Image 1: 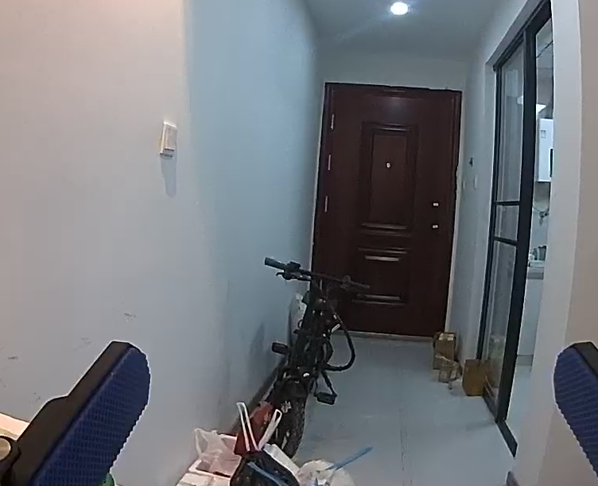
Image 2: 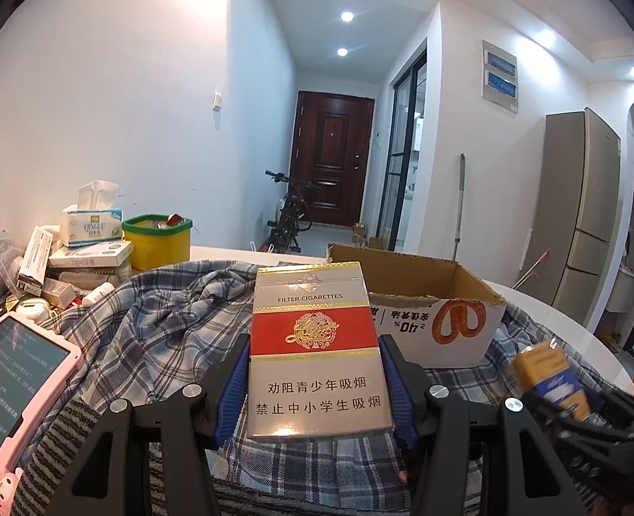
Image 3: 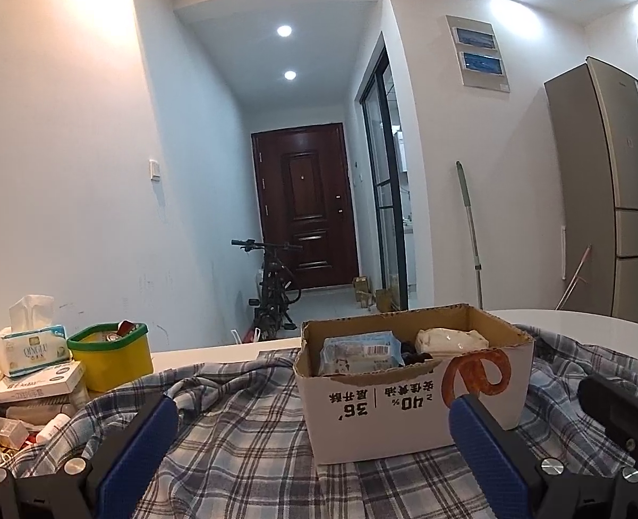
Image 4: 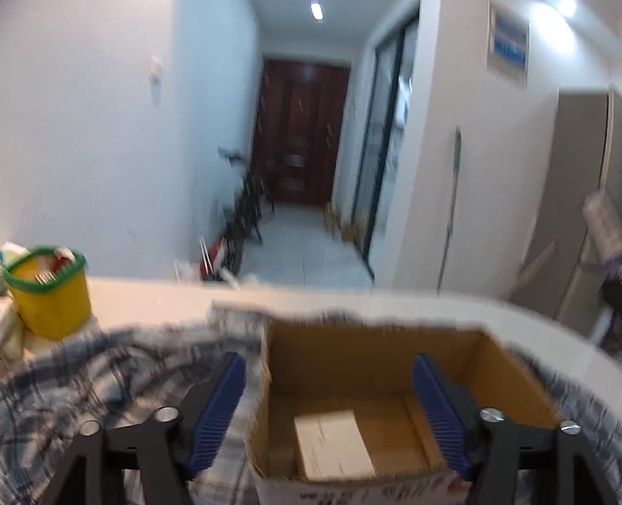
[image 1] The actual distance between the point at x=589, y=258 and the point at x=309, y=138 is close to 2.7m.
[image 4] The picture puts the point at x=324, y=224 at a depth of 3.5m.
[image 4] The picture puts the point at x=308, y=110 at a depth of 3.6m.
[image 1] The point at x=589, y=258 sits 1.4m from the camera.
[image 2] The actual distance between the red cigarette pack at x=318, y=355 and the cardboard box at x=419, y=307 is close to 0.2m.
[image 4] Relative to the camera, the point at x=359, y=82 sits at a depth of 3.1m.
